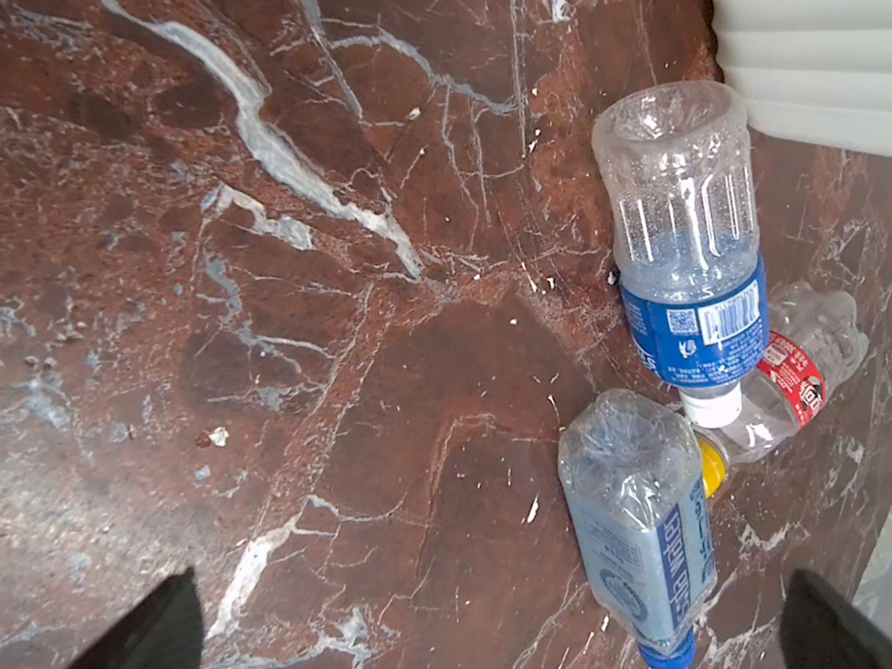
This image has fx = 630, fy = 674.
If only the right half of the picture were kept, would the white cap at pixel (714, 410) be cropped out?
A: no
B: yes
A
Which is safer from a crop that removes the bottom part of the photo, the blue-labelled bottle at pixel (671, 141) or the white cap at pixel (714, 410)?
A: the blue-labelled bottle
B: the white cap
A
Because of the blue cap at pixel (671, 664), which side of the frame is the safe lane, left or right?
A: right
B: left
B
